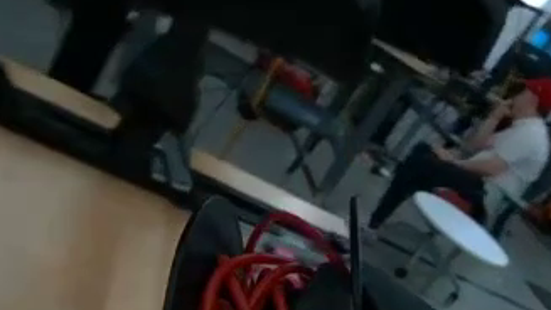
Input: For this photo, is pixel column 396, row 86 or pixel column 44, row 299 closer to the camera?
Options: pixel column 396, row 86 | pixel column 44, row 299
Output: pixel column 44, row 299
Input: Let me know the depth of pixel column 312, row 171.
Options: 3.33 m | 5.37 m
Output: 3.33 m
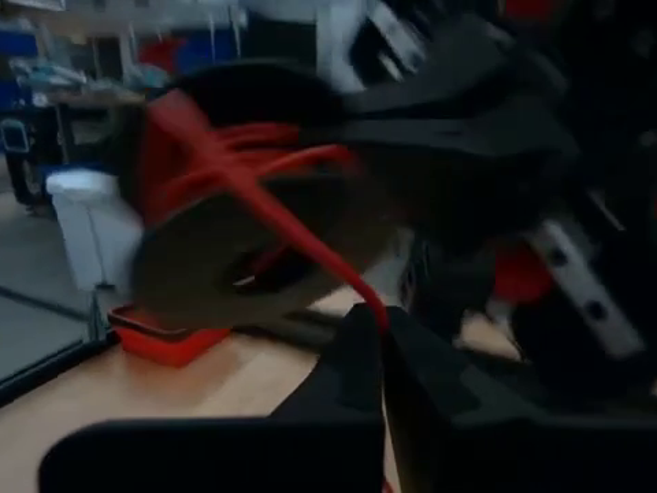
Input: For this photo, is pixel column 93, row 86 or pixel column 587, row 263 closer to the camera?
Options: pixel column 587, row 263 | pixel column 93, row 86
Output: pixel column 587, row 263
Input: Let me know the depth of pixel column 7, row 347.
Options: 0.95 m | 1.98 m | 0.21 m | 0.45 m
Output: 1.98 m
